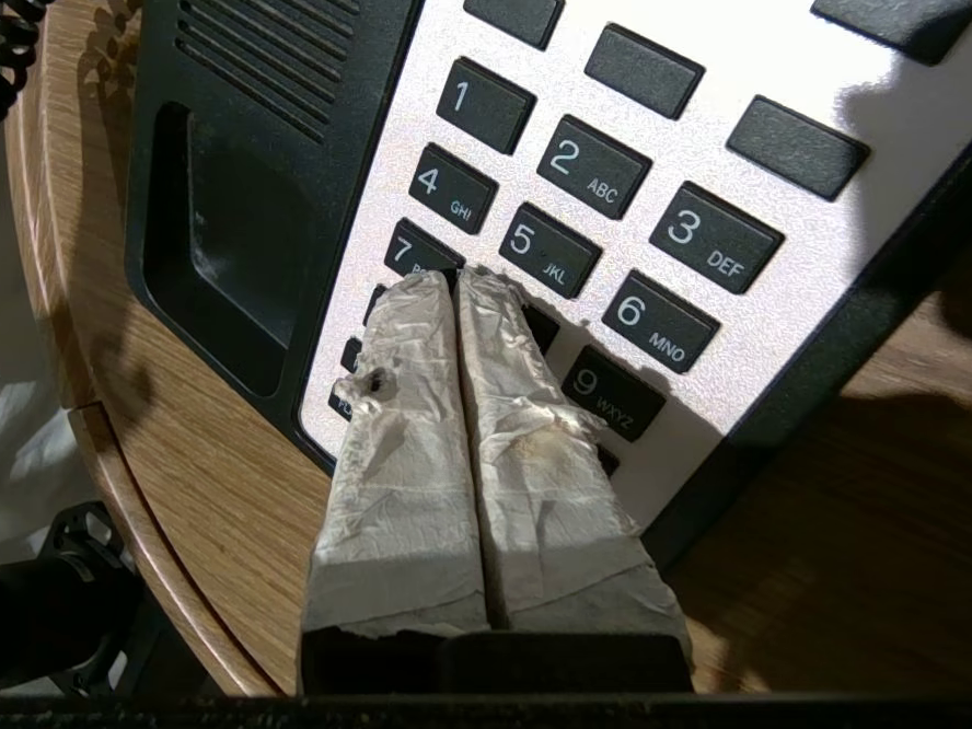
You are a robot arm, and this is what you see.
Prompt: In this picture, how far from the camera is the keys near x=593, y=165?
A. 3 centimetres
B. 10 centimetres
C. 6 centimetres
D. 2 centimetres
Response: B. 10 centimetres

